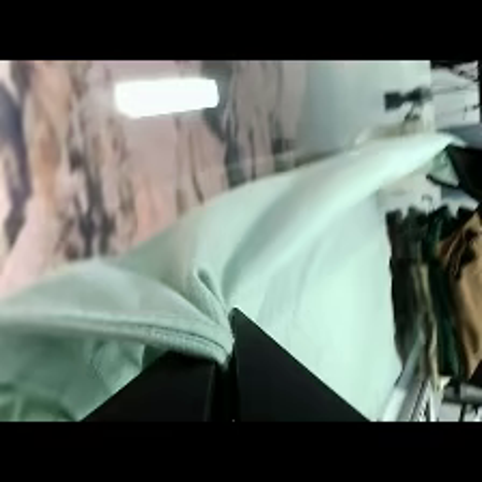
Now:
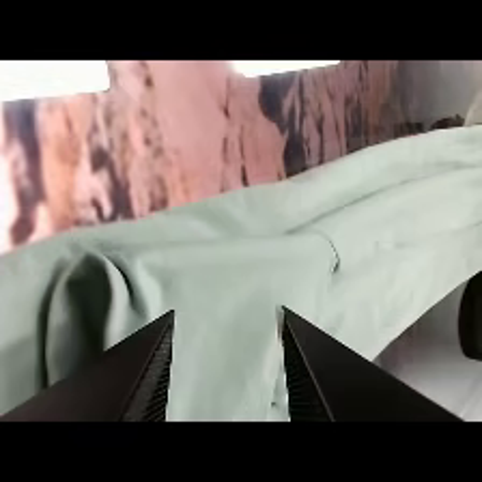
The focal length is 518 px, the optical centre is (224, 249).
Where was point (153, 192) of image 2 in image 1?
[122, 191]
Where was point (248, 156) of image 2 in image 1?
[196, 160]
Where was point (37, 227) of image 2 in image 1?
[27, 220]
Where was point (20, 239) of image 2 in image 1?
[14, 234]
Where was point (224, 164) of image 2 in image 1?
[178, 167]
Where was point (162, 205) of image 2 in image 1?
[129, 204]
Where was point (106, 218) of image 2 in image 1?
[84, 215]
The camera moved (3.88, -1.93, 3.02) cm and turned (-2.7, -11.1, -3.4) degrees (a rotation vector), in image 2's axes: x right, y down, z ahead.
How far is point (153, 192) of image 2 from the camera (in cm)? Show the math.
Match in image 1: (122, 191)
Lens distortion: small
With the camera's turn undone = (122, 191) rotated by (2.7, 11.1, 3.4) degrees = (228, 164)
Disparity in x = 228 − 153 = 75 px
Pixels from centre = 228 − 224 = 4 px
Depth = (focal length × move right − pixels from centre × move ahead) ÷ disparity = (518 × 3.88 − 4 × 3.02) ÷ 75 = (2009.84 − 12.08) ÷ 75 = 1997.76 ÷ 75 = 26.6 cm
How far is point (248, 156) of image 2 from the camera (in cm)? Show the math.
Match in image 1: (196, 160)
Lens distortion: small
With the camera's turn undone = (196, 160) rotated by (2.7, 11.1, 3.4) degrees = (303, 135)
Disparity in x = 303 − 248 = 55 px
Pixels from centre = 303 − 224 = 79 px
Depth = (focal length × move right − pixels from centre × move ahead) ÷ disparity = (518 × 3.88 − 79 × 3.02) ÷ 55 = (2009.84 − 238.58) ÷ 55 = 1771.26 ÷ 55 = 32.2 cm
